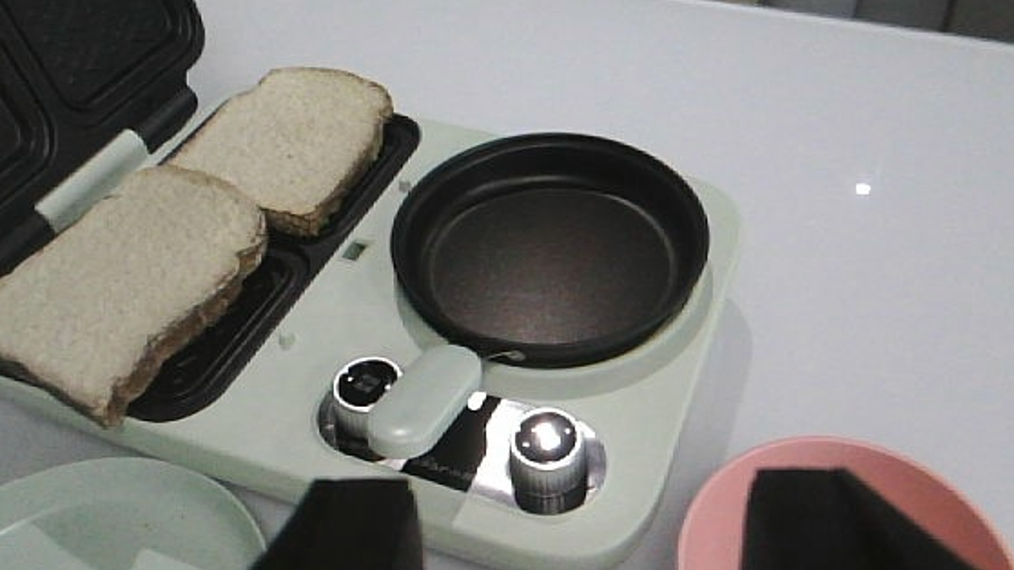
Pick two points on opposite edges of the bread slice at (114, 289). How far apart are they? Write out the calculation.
Real size ≈ 13.5 cm
Edges: (29, 380), (218, 180)
Size in the image = √((218 − 29)² + (380 − 180)²) = 275 px
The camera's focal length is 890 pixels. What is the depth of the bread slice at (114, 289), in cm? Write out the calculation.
Distance from the camera = focal length × real size / size in the image = 890 × 13.5 / 275 = 43.7 cm
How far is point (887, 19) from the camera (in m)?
1.177
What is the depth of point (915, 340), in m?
0.514
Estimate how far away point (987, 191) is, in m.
0.604
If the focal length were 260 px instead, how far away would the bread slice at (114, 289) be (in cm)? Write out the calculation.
Distance from the camera = focal length × real size / size in the image = 260 × 13.5 / 275 = 12.8 cm
